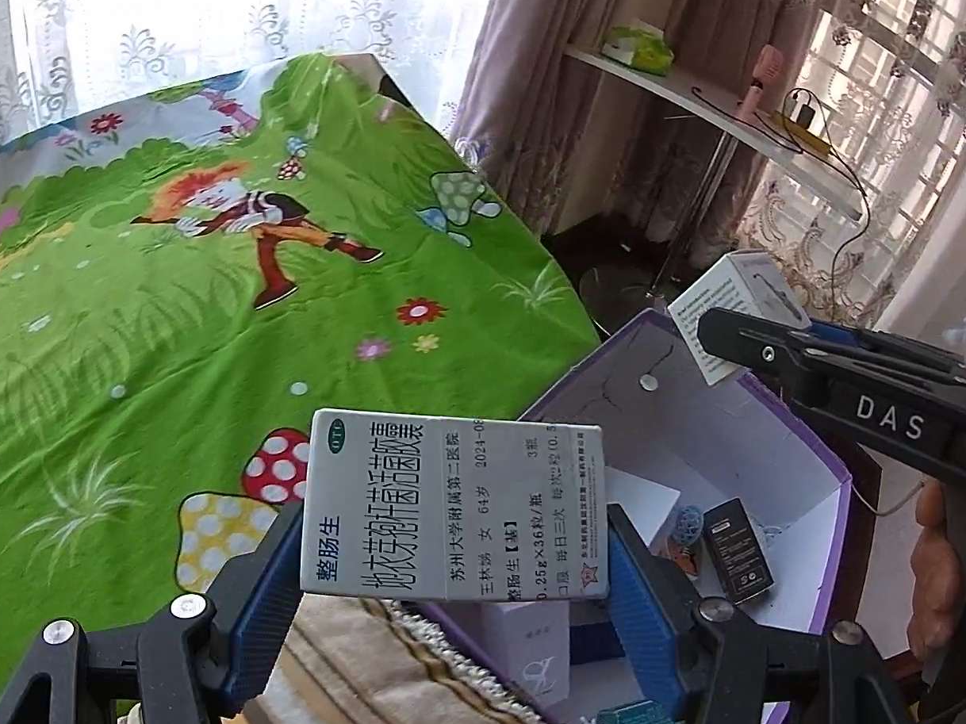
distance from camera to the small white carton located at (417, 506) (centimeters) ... 10
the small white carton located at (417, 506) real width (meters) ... 0.04
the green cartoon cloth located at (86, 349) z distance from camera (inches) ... 11
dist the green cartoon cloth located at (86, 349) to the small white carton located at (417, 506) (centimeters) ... 31
